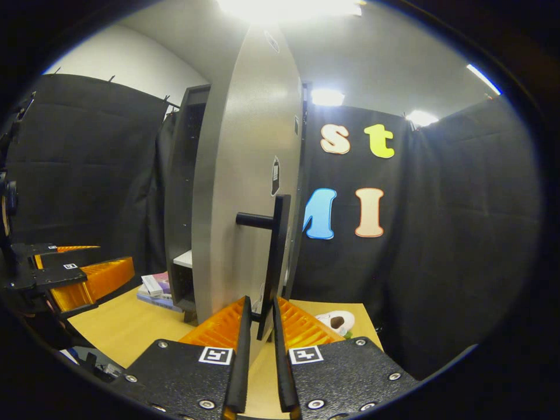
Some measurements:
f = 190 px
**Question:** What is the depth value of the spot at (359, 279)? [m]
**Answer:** ~0.880 meters

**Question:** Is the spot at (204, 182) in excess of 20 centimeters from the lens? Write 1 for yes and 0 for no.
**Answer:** 0

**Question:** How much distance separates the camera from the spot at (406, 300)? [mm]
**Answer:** ~646 millimeters

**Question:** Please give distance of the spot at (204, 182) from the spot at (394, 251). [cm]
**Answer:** ~104.8 centimeters

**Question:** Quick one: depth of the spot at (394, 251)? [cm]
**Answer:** ~85.6 centimeters

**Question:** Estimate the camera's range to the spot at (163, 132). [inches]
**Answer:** ~32.2 inches

